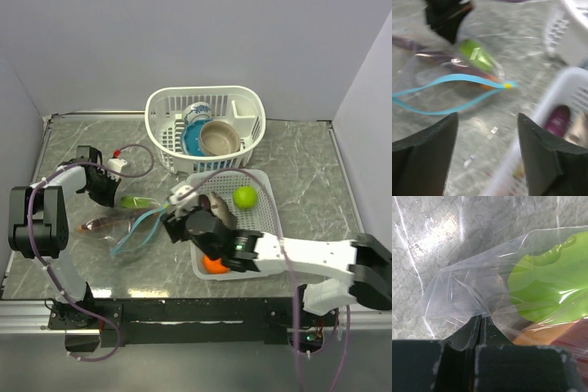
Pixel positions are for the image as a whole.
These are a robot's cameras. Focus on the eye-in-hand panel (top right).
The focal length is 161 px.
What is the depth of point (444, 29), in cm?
34.2
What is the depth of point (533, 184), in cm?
8.9
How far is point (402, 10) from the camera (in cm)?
44.9
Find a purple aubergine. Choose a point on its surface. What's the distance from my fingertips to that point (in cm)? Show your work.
Where the fingertips would meet: pixel (487, 117), depth: about 14.9 cm
Purple aubergine: pixel (559, 120), depth: about 30.4 cm
Forward = object depth - fingertip depth = 30.4 - 14.9 = 15.5 cm
Right of the fingertips: about 13.2 cm
Down from the fingertips: about 2.6 cm
Straight-line distance = sqrt(forward^2 + right^2 + down^2) = sqrt(15.5^2 + 13.2^2 + 2.6^2) = 20.5 cm
